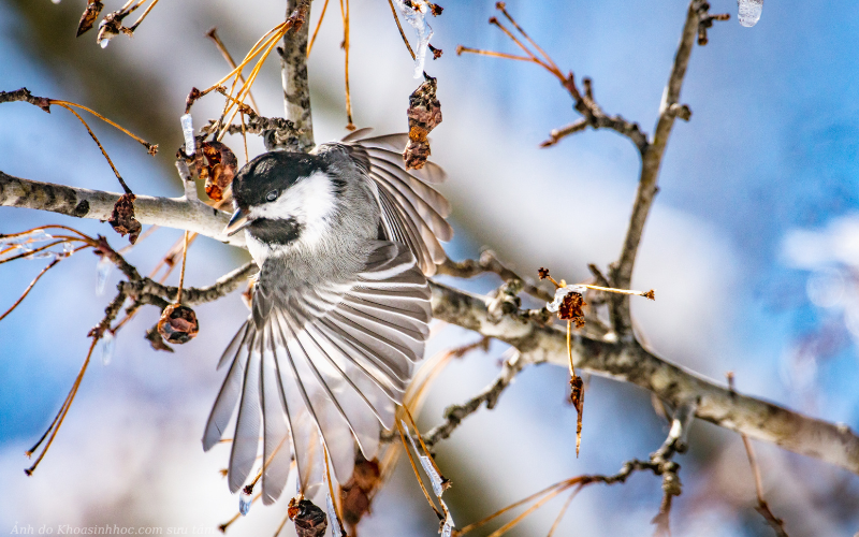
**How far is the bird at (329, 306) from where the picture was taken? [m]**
About 0.231 m.

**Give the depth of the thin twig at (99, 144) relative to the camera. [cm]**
About 17.6 cm.

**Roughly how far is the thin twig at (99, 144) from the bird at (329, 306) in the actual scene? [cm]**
About 7.9 cm.

